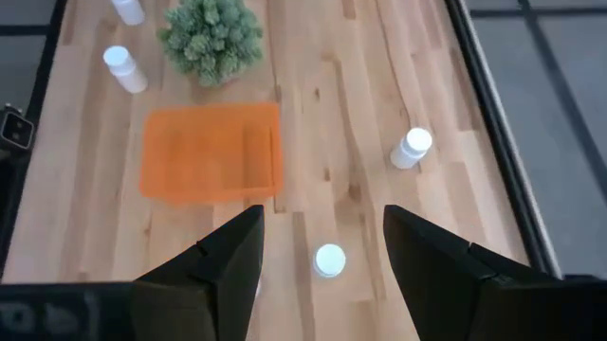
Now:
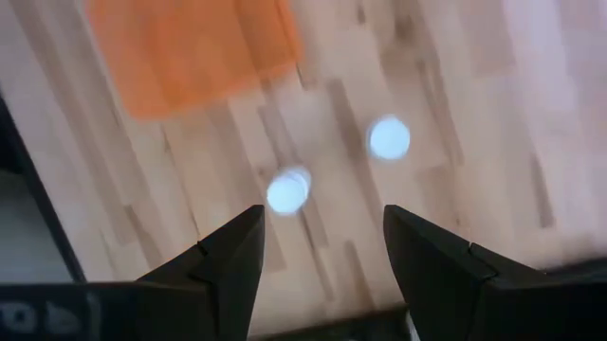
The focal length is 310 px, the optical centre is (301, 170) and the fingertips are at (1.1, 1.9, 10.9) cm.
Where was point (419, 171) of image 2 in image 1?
[351, 301]
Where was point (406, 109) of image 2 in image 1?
[347, 246]
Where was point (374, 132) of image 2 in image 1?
[319, 251]
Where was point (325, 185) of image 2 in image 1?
[271, 293]
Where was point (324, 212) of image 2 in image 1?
[264, 321]
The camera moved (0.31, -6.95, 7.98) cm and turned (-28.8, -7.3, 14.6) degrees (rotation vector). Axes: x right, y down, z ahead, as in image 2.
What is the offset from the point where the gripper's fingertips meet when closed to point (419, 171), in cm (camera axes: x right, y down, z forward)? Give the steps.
In image 1: (351, 301)
Lens distortion: small
With the camera's turn undone = (351, 301) rotated by (28.8, 7.3, -14.6) degrees = (399, 120)
Shift in y = 120 − 171 = -51 px
Pixels from centre = 120 − 170 = -50 px
Depth = (focal length × move down − pixels from centre × move ahead) ÷ shift = (310 × (-6.95) − (-50) × 7.98) ÷ (-51) = (-2154.5 − (-399)) ÷ (-51) = -1755.5 ÷ (-51) = 34.4 cm
Right of the camera ≈ 13.2 cm
Down from the camera ≈ 0.2 cm
Offset = (right, down, depth) − fingertips = (13.2, 0.2, 34.4) − (1.1, 1.9, 10.9) = (12.1, -1.7, 23.5) cm
Between the fingers? no
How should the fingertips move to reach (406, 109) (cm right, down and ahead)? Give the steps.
In image 1: (347, 246)
Lens distortion: small
With the camera's turn undone = (347, 246) rotated by (28.8, 7.3, -14.6) degrees = (388, 68)
Shift in y = 68 − 109 = -41 px
Pixels from centre = 68 − 170 = -102 px
Depth = (focal length × move down − pixels from centre × move ahead) ÷ shift = (310 × (-6.95) − (-102) × 7.98) ÷ (-41) = (-2154.5 − (-813.96)) ÷ (-41) = -1340.54 ÷ (-41) = 32.7 cm
Right of the camera = (x − centre x) × depth ÷ focal length = (406 − 301) × 32.7 ÷ 310 = 11.1 cm
Down from the camera = (y − centre y) × depth ÷ focal length = (109 − 170) × 32.7 ÷ 310 = -6.4 cm
Offset = (right, down, depth) − fingertips = (11.1, -6.4, 32.7) − (1.1, 1.9, 10.9) = (10.0, -8.3, 21.8) cm
Between the fingers? no
